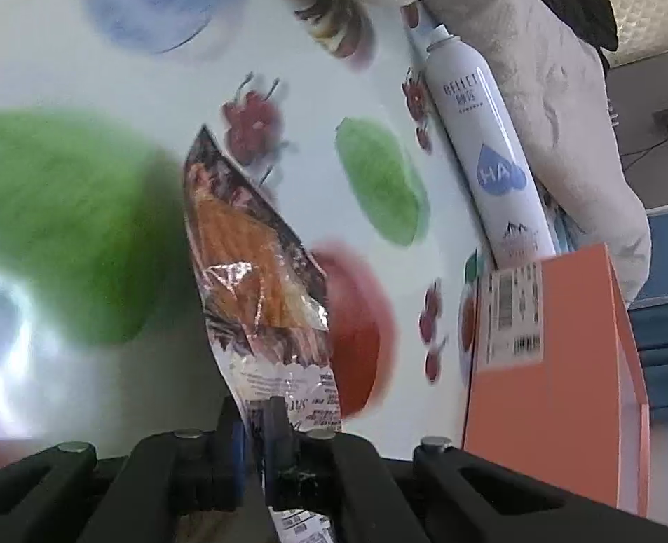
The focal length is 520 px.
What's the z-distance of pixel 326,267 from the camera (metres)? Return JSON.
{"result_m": 0.268}
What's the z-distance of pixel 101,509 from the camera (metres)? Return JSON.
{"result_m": 0.068}
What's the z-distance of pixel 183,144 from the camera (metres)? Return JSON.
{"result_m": 0.206}
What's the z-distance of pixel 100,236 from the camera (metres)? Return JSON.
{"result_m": 0.166}
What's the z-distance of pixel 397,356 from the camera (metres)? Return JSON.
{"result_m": 0.307}
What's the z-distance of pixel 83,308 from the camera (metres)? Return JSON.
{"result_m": 0.155}
